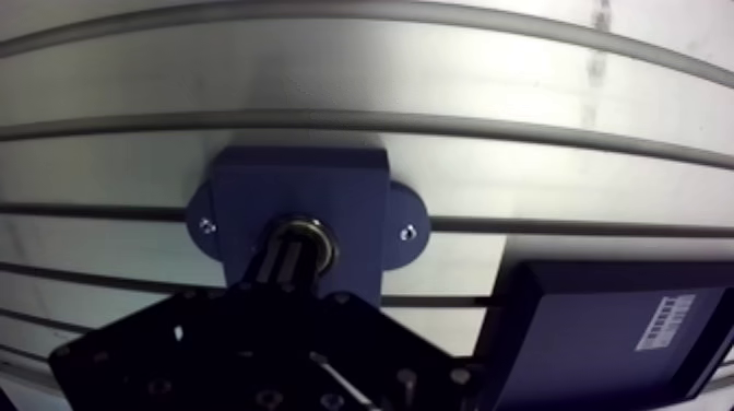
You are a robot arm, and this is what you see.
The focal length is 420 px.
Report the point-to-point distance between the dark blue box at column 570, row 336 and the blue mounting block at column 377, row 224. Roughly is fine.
approx. 158 mm
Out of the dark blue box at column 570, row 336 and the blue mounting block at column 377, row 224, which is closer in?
the blue mounting block
